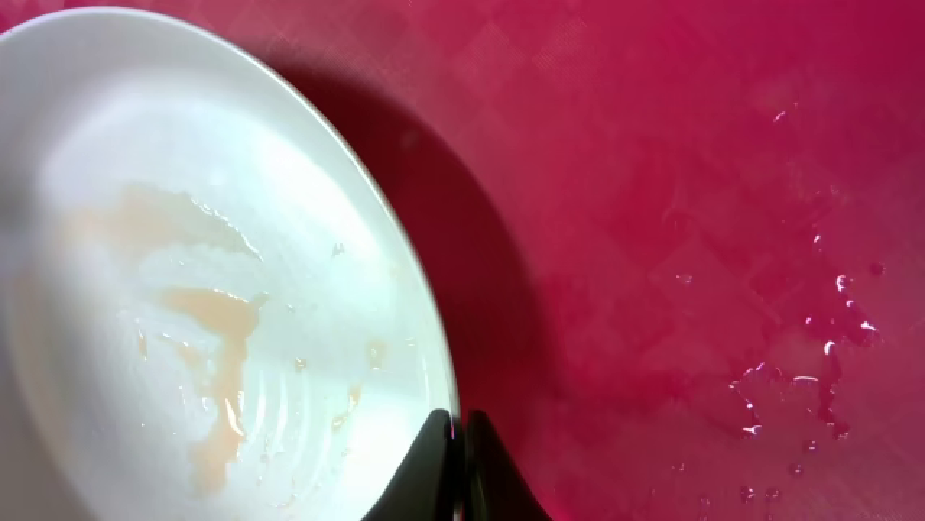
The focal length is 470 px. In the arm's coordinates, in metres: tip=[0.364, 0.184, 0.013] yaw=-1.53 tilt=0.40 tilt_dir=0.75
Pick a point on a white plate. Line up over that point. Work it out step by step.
White plate: pixel (188, 188)
Going straight down, the gripper lands at: (477, 396)
Offset right in the image ≈ -0.079 m
Offset up in the image ≈ 0.048 m
Image right, in the arm's axes = (cos(yaw), sin(yaw)) = (cos(-1.53), sin(-1.53)) = (0.041, -0.999)
Image up, in the arm's axes = (-sin(yaw), cos(yaw)) = (0.999, 0.041)
Move = offset right × image right + offset up × image up = -0.079 × (0.041, -0.999) + 0.048 × (0.999, 0.041) = (0.045, 0.081) m
Goal = tip + move = (0.364, 0.184) + (0.045, 0.081) = (0.409, 0.265) m
Distance to move = √(0.045² + 0.081²) = 0.093 m
Lined up to begin with (within 0.02 m)? 0.093 ≥ 0.02, so no
